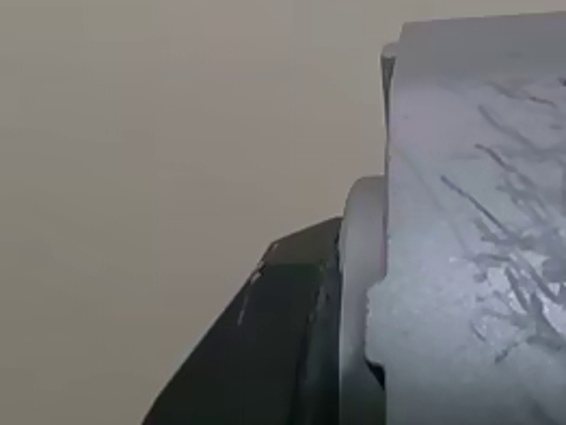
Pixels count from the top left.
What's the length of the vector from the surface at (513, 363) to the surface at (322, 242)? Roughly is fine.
roughly 29 mm
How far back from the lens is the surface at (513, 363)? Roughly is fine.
roughly 67 mm
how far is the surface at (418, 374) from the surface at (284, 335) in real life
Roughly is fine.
roughly 13 mm
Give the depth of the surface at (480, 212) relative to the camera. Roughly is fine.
roughly 74 mm
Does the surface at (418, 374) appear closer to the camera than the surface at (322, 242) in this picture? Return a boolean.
true
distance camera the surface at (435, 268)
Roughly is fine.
roughly 72 mm
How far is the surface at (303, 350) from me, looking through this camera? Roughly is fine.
roughly 74 mm
